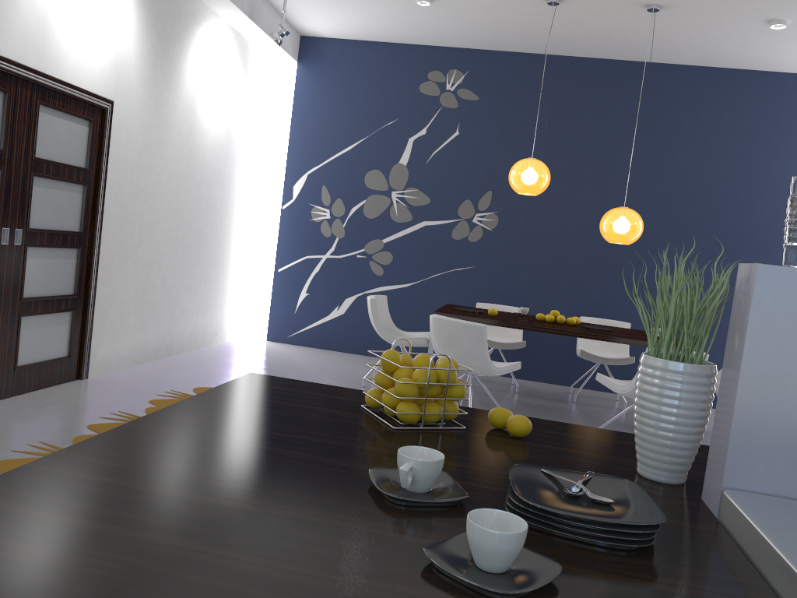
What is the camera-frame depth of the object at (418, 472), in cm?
114.2
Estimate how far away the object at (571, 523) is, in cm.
111.0
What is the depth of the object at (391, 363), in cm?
163.0
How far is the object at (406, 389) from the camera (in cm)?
155.6
